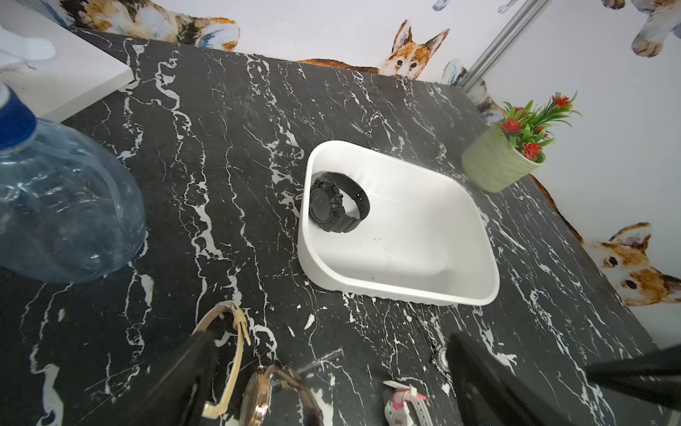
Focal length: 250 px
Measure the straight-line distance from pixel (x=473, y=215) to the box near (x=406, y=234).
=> The distance is about 9.0 centimetres.
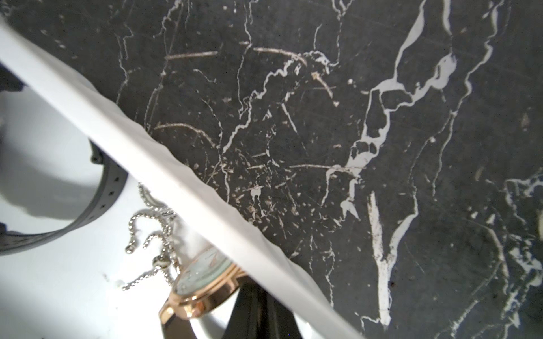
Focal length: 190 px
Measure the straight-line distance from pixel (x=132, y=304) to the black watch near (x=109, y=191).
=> The distance is about 6.5 centimetres.
